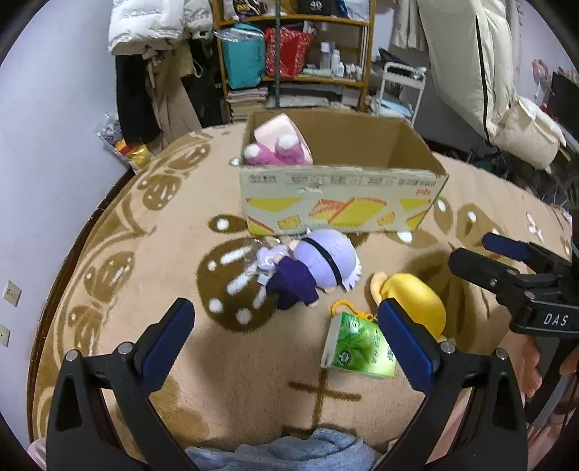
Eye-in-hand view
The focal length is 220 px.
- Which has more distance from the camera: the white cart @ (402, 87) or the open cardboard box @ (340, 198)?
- the white cart
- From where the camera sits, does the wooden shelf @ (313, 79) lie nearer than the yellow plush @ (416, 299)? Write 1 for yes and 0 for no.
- 0
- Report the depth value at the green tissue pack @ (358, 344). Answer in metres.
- ~0.18 metres
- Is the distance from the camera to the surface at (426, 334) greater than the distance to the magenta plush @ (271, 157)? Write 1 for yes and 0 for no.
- 0
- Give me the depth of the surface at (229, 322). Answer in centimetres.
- ~23 centimetres
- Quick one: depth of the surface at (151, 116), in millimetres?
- ~802 millimetres
